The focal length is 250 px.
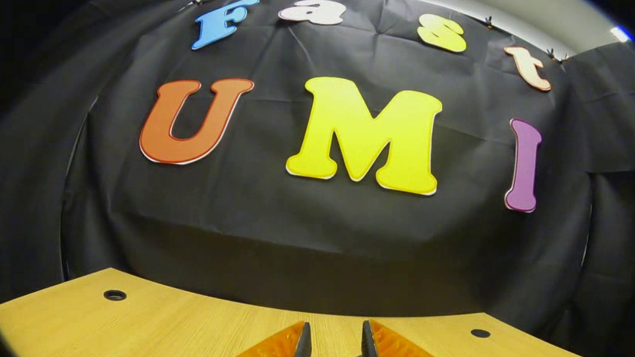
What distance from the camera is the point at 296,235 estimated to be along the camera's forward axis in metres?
0.474

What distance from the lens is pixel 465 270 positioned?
19.17 inches

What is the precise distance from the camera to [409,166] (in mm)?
521

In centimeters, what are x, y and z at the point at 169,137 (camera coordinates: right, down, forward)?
(-35.8, -13.0, 51.8)

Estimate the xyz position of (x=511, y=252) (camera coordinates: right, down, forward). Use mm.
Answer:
(541, 209, 505)

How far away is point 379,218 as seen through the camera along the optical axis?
0.489m

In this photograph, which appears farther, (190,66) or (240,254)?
(190,66)

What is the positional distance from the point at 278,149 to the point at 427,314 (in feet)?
1.815

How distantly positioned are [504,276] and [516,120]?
0.556 m

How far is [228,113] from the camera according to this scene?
1.785 feet

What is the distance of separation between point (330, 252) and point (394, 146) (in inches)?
11.64

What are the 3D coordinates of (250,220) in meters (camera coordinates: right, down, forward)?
(-0.136, 0.091, 0.478)

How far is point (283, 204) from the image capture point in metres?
0.492

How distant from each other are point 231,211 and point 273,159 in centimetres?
14.9

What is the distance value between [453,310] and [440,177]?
387 mm

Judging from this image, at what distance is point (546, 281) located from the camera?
44.7 centimetres

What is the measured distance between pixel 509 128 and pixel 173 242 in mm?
956

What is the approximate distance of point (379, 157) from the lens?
1.719 feet

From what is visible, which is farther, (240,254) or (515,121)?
(515,121)

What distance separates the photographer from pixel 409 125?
546 millimetres
